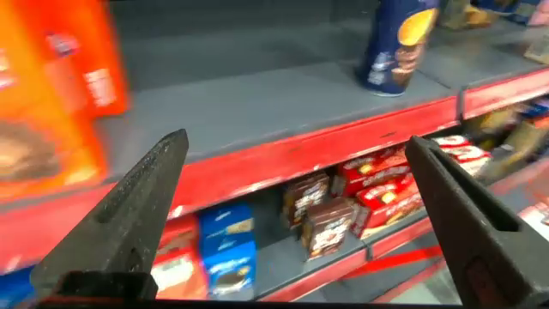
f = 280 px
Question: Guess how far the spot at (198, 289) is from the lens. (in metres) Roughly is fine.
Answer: 0.43 metres

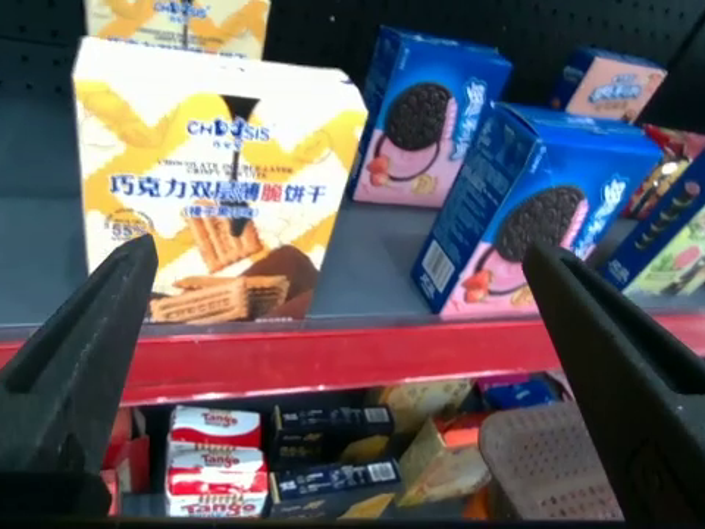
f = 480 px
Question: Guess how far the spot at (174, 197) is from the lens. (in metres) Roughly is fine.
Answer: 0.21 metres

